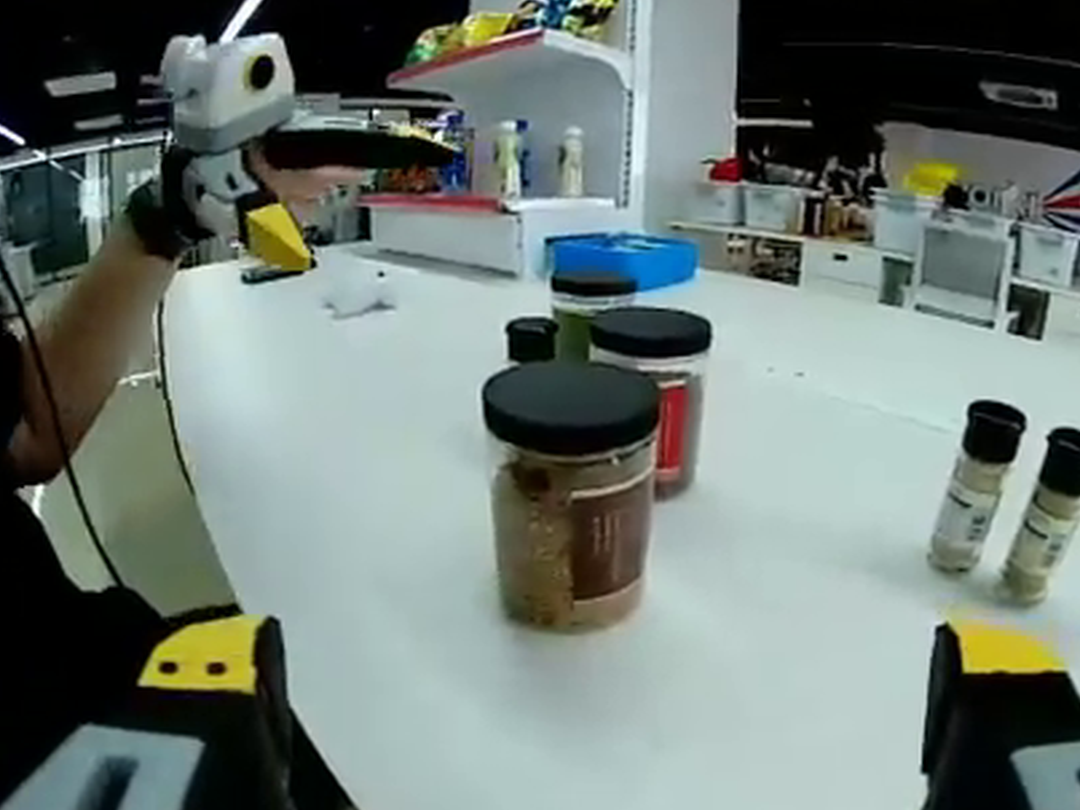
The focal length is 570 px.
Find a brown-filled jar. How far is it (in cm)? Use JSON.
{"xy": [572, 425], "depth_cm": 23.1}
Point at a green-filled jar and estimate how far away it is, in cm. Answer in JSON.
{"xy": [585, 296], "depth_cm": 52.6}
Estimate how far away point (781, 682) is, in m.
0.23
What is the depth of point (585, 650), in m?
0.26
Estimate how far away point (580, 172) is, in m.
1.35
